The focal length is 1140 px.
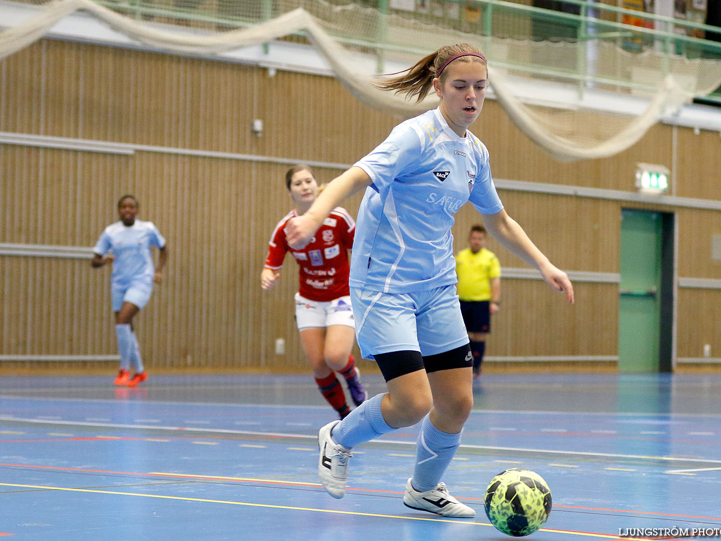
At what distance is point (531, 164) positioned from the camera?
2082cm

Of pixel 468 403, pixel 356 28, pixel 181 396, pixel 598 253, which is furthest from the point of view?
pixel 598 253

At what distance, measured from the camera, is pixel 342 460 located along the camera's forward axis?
4.32 metres

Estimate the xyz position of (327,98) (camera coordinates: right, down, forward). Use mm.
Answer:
(-524, -2729, 18117)

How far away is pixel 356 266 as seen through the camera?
435 cm

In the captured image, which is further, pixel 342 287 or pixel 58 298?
pixel 58 298

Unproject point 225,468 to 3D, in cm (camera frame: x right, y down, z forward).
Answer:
(-65, 96, 550)

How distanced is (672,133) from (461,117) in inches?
773

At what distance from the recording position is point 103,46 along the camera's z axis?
1583cm

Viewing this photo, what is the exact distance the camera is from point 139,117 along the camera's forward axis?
1623 centimetres

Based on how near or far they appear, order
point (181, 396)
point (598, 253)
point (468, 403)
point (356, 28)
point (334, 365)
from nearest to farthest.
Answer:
point (468, 403) → point (334, 365) → point (181, 396) → point (356, 28) → point (598, 253)

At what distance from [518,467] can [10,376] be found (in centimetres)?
1073

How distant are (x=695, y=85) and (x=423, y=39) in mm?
5637

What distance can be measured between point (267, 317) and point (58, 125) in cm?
430

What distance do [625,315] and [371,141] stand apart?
23.7 feet

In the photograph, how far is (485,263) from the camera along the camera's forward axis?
15708 millimetres

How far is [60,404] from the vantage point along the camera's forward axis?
10.1m

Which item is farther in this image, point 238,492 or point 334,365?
point 334,365

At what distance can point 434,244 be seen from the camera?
4294mm

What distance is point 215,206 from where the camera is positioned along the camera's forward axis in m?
16.9

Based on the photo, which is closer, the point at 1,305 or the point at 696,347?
the point at 1,305

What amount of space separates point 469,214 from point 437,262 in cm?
1586

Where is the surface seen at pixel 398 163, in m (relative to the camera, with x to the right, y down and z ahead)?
(0.14, -0.39, 4.14)
